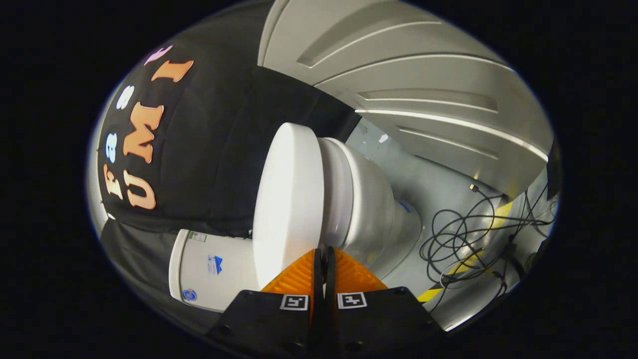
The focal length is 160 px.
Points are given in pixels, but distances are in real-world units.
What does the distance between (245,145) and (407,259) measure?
107.8 centimetres

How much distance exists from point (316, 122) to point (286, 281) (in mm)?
1103

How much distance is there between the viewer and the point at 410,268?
1.110 ft

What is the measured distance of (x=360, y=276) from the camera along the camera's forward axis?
0.090 metres

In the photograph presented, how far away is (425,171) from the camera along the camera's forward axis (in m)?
0.422

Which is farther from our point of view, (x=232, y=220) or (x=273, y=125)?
(x=232, y=220)

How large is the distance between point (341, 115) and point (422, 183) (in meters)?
0.871

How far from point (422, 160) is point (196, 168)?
4.207 ft

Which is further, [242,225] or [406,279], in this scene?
[242,225]

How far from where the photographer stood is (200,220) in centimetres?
108.7

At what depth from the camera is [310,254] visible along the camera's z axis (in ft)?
0.408

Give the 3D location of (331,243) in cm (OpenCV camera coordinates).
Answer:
(0.7, 6.9, 14.7)

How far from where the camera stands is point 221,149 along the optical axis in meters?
0.875

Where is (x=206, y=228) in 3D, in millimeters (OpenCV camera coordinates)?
(-1105, 505, 1151)

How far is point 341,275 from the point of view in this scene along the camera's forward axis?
0.093 metres

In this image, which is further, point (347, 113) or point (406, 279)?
point (347, 113)

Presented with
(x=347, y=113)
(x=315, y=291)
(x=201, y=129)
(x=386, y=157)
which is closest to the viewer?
(x=315, y=291)

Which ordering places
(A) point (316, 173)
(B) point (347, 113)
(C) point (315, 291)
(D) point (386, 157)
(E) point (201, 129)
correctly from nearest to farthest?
(C) point (315, 291), (A) point (316, 173), (D) point (386, 157), (E) point (201, 129), (B) point (347, 113)

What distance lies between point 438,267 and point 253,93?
47.81 inches

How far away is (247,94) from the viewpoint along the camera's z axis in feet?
2.442

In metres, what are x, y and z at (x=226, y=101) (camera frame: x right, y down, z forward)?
(-0.586, -0.557, 0.714)

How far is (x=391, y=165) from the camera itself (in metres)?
0.536

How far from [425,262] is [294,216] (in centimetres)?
41.1
